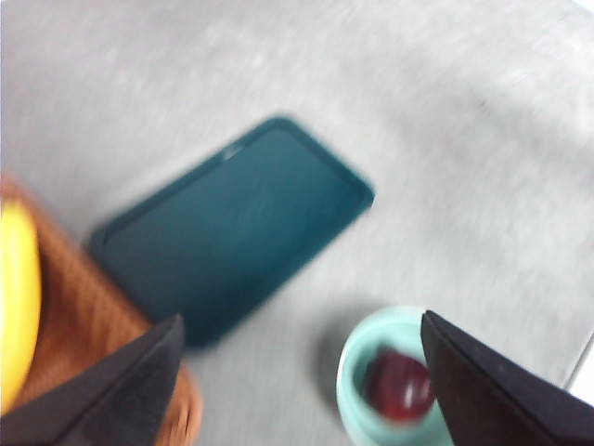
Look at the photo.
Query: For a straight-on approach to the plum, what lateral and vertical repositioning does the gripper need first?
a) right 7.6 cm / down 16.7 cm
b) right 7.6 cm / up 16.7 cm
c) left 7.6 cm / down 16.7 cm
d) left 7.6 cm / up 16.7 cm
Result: a
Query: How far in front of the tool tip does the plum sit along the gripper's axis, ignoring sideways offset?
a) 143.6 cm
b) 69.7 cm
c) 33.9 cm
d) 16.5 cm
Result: d
